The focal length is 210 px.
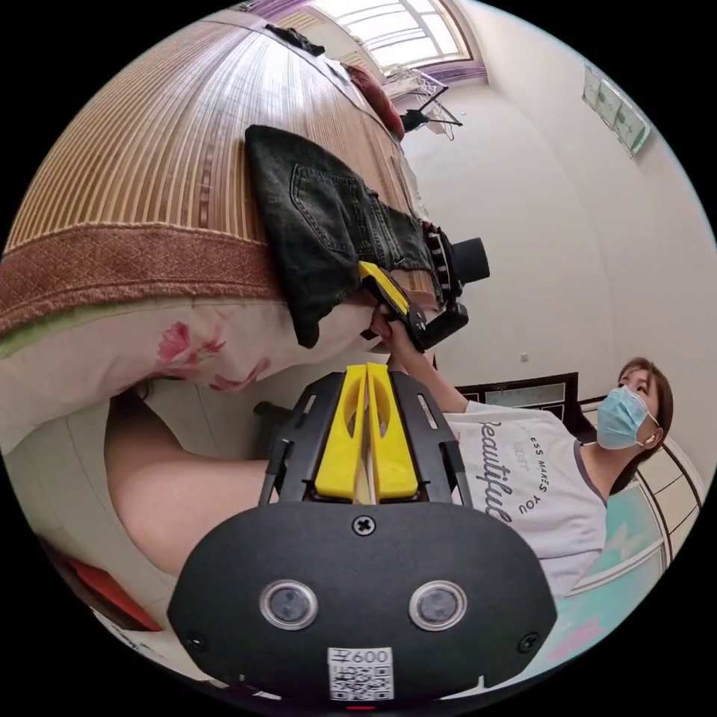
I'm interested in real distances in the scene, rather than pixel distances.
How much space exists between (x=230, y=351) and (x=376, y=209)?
699 millimetres

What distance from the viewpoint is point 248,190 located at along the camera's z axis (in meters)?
0.28

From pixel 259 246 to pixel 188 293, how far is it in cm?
15.4

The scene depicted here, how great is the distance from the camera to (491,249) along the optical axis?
3.55 m

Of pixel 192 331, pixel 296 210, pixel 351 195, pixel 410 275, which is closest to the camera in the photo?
pixel 192 331

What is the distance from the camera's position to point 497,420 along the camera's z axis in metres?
0.71

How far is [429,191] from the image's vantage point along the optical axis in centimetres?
366.6

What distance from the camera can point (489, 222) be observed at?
3.35m

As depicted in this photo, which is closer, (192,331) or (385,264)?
(192,331)

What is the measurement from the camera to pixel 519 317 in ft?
12.15

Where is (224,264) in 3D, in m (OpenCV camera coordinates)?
(-0.204, -0.150, 0.251)

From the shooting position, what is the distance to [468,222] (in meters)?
3.57

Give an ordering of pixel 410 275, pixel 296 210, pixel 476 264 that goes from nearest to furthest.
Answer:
pixel 296 210 → pixel 410 275 → pixel 476 264

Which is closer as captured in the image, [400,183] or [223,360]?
[223,360]

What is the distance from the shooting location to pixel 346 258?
1.620 ft

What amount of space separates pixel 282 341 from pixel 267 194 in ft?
0.98

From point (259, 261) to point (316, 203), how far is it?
223mm

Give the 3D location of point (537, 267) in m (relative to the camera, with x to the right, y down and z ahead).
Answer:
(3.633, -2.057, 3.185)

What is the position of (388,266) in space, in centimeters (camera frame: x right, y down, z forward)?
(9.4, -35.9, 70.7)

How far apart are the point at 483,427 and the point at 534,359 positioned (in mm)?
4594

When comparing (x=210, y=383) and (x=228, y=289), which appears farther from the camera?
(x=210, y=383)

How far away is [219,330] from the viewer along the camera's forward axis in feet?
0.92

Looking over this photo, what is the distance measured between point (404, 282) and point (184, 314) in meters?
0.97
